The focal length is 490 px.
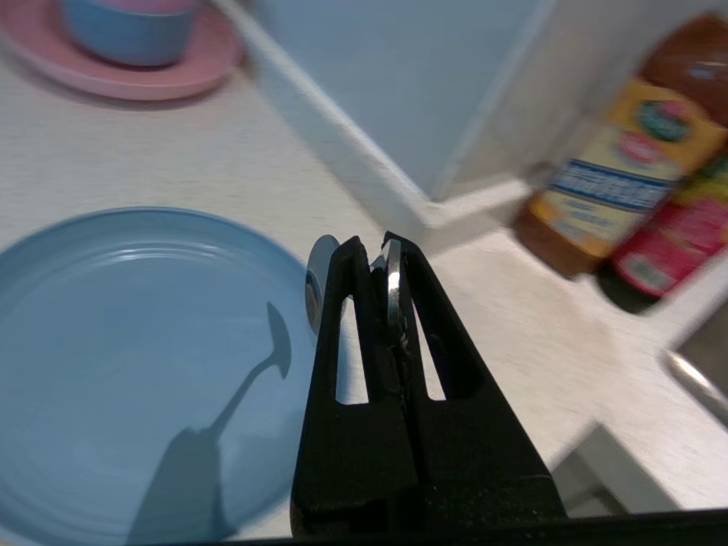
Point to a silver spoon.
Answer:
(318, 277)

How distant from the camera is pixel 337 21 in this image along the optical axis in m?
0.405

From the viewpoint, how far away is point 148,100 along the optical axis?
16.87 inches

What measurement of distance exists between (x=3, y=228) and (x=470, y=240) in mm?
349

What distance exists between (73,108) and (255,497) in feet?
1.114

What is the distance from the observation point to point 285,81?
461 mm

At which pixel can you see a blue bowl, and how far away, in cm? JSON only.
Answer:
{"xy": [127, 31], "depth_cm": 40.4}

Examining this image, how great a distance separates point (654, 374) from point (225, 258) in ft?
1.150

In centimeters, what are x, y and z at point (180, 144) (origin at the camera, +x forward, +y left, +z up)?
(40.5, 15.2, 10.6)

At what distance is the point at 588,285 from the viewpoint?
457mm

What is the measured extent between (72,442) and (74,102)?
29.3 centimetres

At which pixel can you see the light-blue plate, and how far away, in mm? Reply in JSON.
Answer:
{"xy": [89, 364], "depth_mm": 254}

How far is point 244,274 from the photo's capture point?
323 millimetres

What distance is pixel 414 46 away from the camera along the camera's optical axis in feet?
1.166

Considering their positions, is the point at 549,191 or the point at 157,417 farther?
the point at 549,191

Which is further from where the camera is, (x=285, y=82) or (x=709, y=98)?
(x=285, y=82)

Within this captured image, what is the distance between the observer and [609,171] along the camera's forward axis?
389mm

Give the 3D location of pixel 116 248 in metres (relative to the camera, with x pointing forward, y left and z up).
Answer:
(0.301, 0.154, 0.015)

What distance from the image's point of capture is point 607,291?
450mm

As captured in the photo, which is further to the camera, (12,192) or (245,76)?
(245,76)
